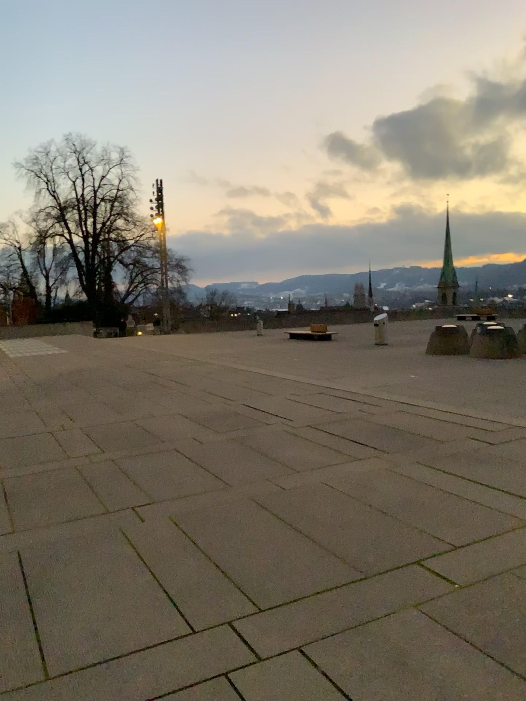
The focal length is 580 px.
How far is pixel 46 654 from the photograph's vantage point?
2.92 meters

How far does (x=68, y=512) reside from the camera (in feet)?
16.0

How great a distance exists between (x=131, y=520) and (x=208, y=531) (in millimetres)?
704

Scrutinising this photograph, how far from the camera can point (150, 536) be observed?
4.36 m

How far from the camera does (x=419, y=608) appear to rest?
3205 mm

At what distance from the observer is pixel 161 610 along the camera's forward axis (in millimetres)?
3316

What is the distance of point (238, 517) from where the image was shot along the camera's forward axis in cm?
463

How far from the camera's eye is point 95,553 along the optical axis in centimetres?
411

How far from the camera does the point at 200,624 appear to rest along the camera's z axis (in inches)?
124

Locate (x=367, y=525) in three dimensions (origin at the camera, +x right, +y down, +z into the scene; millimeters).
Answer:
(781, 1359, 4328)

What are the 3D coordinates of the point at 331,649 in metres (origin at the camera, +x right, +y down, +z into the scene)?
(0.34, 1.51, 2.88)

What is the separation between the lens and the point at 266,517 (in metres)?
4.61

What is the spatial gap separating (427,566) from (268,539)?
1128mm

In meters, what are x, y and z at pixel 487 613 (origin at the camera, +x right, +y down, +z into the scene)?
(1.21, 1.45, 3.12)
